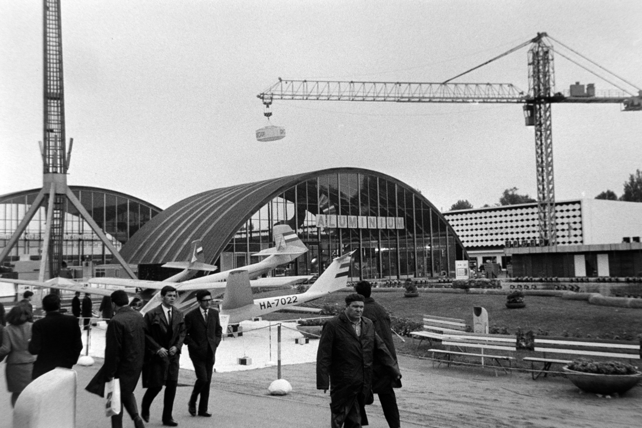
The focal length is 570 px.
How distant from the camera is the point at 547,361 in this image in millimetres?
11828

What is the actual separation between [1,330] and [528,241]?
7451cm

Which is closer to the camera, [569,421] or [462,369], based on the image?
[569,421]

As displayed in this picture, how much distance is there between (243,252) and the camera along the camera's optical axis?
41562mm

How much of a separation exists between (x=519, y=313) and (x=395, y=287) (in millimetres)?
16298

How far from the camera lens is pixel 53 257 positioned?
4094 centimetres

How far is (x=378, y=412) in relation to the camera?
346 inches

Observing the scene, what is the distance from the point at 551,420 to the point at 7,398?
856cm

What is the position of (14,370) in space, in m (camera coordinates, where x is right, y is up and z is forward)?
(-4.28, -2.19, 8.02)

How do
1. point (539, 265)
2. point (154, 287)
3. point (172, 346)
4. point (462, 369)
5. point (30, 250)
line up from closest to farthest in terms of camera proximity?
1. point (172, 346)
2. point (462, 369)
3. point (154, 287)
4. point (539, 265)
5. point (30, 250)

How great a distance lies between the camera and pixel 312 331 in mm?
20625

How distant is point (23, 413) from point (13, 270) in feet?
145

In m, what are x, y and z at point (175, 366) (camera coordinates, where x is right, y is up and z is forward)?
(-2.01, -2.11, 7.91)

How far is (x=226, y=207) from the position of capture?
4544cm

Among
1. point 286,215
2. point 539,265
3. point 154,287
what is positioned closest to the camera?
point 154,287

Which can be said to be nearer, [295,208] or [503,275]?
[295,208]

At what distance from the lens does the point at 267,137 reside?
5769cm

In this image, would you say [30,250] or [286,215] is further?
[30,250]

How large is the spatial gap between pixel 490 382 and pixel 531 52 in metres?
56.6

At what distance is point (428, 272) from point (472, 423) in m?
45.1

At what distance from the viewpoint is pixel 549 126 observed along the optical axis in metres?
60.3

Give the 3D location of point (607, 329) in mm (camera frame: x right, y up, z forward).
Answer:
(8764, -3521, 17531)

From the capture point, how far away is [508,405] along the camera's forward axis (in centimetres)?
937
